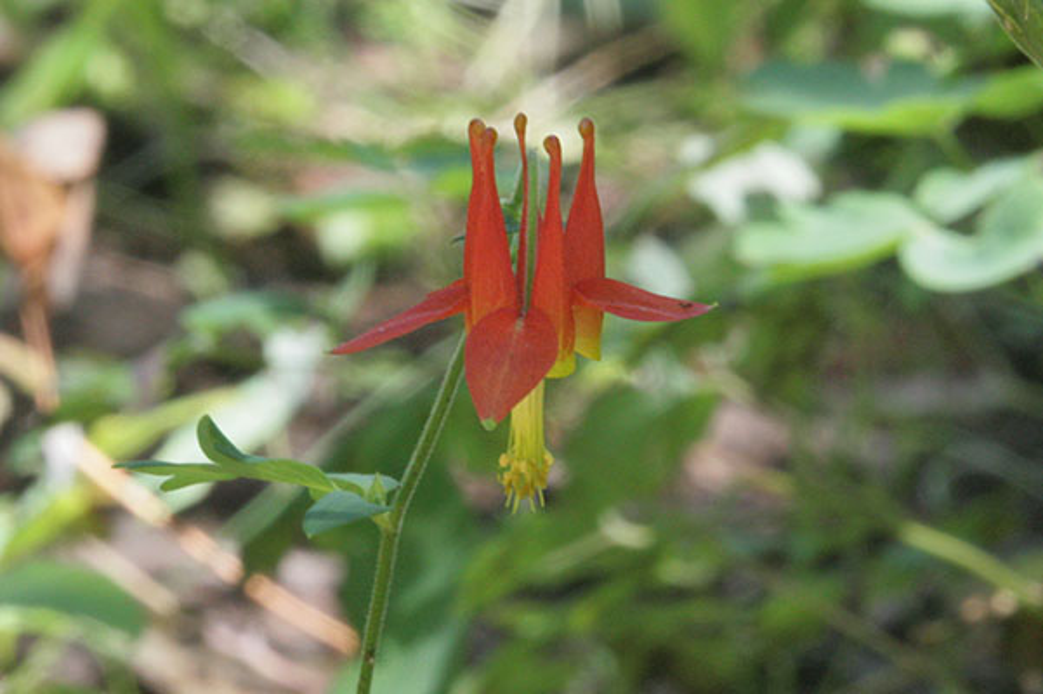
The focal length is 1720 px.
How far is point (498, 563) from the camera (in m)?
0.29
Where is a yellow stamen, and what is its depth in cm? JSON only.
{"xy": [526, 451], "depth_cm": 18.6}
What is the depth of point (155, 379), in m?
0.33
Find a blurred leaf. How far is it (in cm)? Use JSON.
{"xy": [859, 96], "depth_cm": 28.1}
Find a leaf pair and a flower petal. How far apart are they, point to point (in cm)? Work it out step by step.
Leaf pair: pixel (295, 472), depth: about 17.0 cm
Flower petal: pixel (585, 247), depth: about 18.1 cm
Gap in the image plane: about 3.7 cm
Depth gap = 18.1 - 17.0 = 1.1 cm
Straight-line distance = sqrt(gap in the image plane^2 + depth gap^2) = sqrt(3.7^2 + 1.1^2) = 3.9 cm
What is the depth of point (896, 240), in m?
0.26
